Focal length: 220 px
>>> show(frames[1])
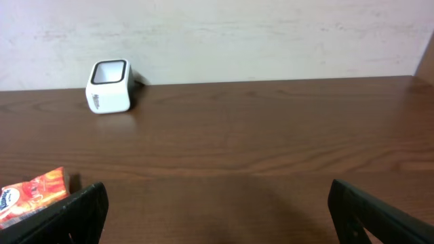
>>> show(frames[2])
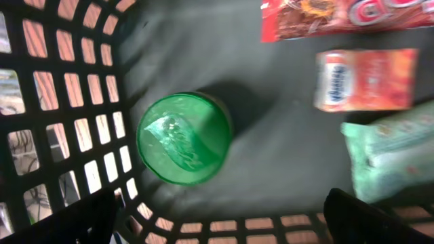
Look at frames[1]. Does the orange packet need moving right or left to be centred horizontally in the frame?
right
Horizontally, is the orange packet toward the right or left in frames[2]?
right
